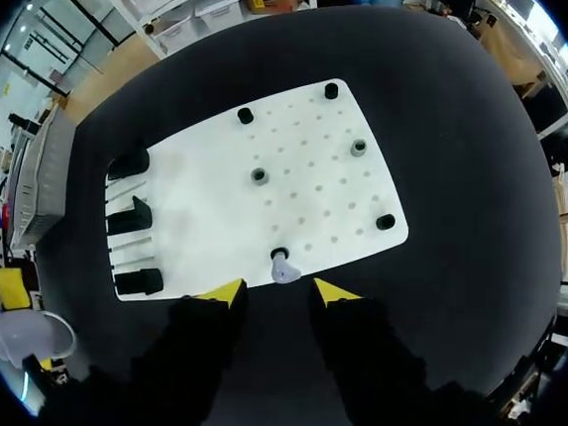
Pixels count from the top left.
Prompt: Say which is nearer to the lens: the board near (307, 173) or the earbud near (283, 267).
Response: The earbud.

Prompt: Say which is nearer to the lens: the surface at (399, 298) or the surface at (354, 34).
Response: The surface at (399, 298).

Prompt: Say which is nearer to the lens: the surface at (142, 238) or the surface at (348, 284).
Response: The surface at (348, 284).

Prompt: Say which is nearer to the lens: the surface at (374, 119) or the surface at (302, 372).
Response: The surface at (302, 372).

Prompt: how far away is the board near (307, 173) from the surface at (374, 119)
Give it in millimeters.
Response: 83 mm.

Prompt: is the surface at (428, 86) further away than 300 mm from cam
Write 1 for yes and 0 for no.
Response: 0

